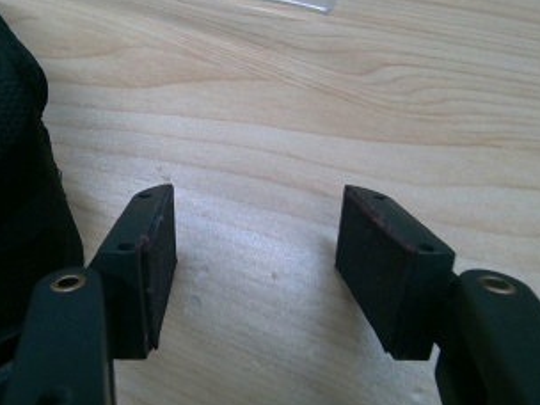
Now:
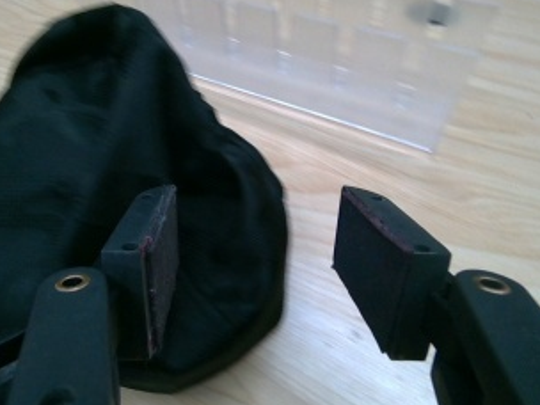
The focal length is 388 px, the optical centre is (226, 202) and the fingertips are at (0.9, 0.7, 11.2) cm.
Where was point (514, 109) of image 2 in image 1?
out of view
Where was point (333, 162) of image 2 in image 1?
[184, 40]
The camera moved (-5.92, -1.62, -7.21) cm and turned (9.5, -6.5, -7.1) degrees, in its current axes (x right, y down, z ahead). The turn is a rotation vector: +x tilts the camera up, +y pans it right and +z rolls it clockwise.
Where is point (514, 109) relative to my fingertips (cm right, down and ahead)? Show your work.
In image 1: out of view, so can't triangulate
Depth by eye ≈ 26.8 cm
Right of the camera ≈ 20.1 cm
Down from the camera ≈ -6.5 cm
From the fingertips = (right, down, depth) - fingertips = (20.1, -6.5, 26.8) - (0.9, 0.7, 11.2) = (19.2, -7.2, 15.6) cm
Is that point where the fingertips would close? no
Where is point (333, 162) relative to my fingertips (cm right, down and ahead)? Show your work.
In image 1: (184, 40)
Lens distortion: small
Without the rotation = (184, 40) rotated by (-9.5, 6.5, 7.1) degrees = (245, 111)
Shift in x = 245 - 333 = -88 px
Pixels from centre = 245 - 226 = 19 px
Depth = (focal length * move right - pixels from centre * move ahead) / shift = (388 * (-5.92) - 19 * (-7.21)) / (-88) = (-2296.96 - (-136.99)) / (-88) = -2159.97 / (-88) = 24.5 cm
Right of the camera = (x - centre x) * depth / focal length = (333 - 226) * 24.5 / 388 = 6.8 cm
Down from the camera = (y - centre y) * depth / focal length = (162 - 202) * 24.5 / 388 = -2.5 cm
From the fingertips = (right, down, depth) - fingertips = (6.8, -2.5, 24.5) - (0.9, 0.7, 11.2) = (5.9, -3.2, 13.3) cm
Is that point where the fingertips would close? no
